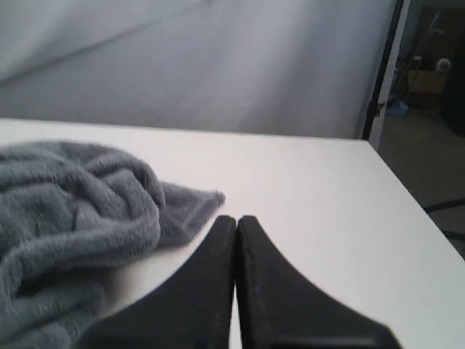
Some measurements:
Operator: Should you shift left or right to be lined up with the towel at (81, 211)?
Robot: To center on the towel at (81, 211), the arm must translate left.
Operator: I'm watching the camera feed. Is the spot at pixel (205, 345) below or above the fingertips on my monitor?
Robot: In the photo, the spot at pixel (205, 345) is below the fingertips.
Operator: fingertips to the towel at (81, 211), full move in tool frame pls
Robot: In the end effector's own frame, reaching the towel at (81, 211) takes a move of 13.8 cm left, 8.7 cm down and 19.6 cm forward.
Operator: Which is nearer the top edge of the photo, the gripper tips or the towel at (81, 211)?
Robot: The towel at (81, 211) is closer to the top edge than the gripper tips.
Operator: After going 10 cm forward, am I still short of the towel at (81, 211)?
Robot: Yes.
